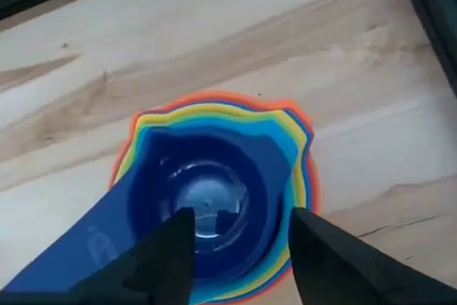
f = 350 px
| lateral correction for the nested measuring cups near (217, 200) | 0.8 cm to the left |
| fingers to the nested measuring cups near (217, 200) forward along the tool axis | 1.9 cm |
